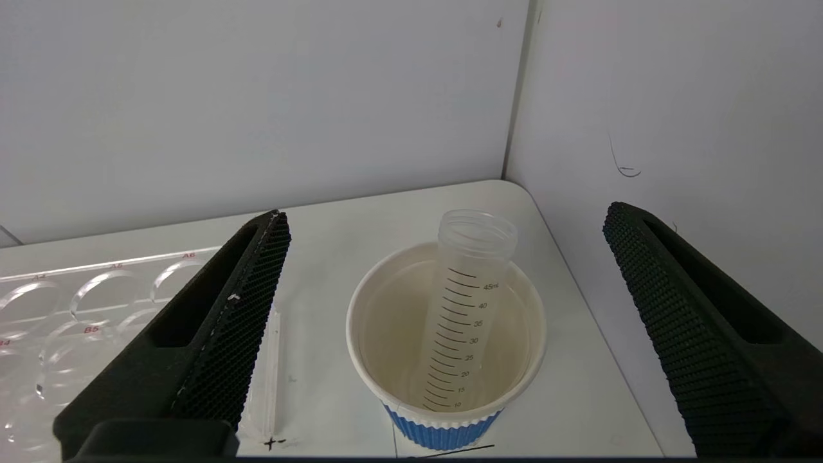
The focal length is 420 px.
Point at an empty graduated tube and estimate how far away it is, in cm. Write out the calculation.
Position in the image: (466, 308)
Edges: (428, 306), (494, 317)
Size in pixels = sqrt((494 - 428)**2 + (317 - 306)**2) = 67 px
True size ~ 2.8 cm
Depth = focal length * true size / size in pixels = 420 * 2.8 / 67 = 17.6 cm
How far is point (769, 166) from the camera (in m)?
0.128
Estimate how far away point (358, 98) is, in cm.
29.0
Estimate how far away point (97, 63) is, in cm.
24.4
